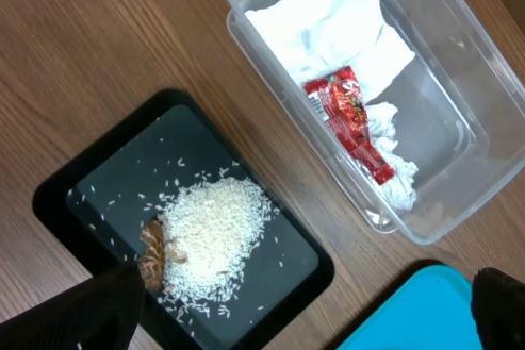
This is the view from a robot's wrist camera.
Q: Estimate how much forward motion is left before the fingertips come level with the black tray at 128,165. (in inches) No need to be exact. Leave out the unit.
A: 10
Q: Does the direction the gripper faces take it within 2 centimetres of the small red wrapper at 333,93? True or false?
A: false
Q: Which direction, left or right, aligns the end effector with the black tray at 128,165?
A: left
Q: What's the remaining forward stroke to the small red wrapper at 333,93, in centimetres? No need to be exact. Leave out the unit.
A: 30
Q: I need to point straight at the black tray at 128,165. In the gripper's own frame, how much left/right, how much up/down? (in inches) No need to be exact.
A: left: 8, down: 4
